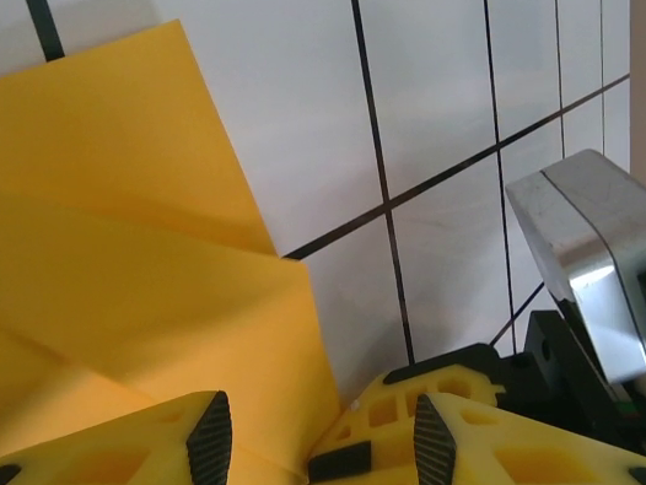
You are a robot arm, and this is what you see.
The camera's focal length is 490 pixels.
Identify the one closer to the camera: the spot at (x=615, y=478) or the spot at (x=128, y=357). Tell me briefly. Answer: Going with the spot at (x=615, y=478).
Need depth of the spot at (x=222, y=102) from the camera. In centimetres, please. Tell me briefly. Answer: 12.5 cm.
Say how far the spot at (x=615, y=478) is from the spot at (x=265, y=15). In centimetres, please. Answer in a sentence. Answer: That's roughly 12.8 cm.
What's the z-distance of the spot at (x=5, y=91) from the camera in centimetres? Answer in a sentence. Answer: It's roughly 8.8 cm from the lens.
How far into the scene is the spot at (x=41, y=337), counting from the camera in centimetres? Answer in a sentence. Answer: It's 9.6 cm away.
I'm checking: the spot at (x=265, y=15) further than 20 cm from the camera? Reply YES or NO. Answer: NO
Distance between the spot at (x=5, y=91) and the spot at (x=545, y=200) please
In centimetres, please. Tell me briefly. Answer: ~11.5 cm
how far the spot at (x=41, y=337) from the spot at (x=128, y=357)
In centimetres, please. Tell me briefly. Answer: Somewhere around 2.0 cm.
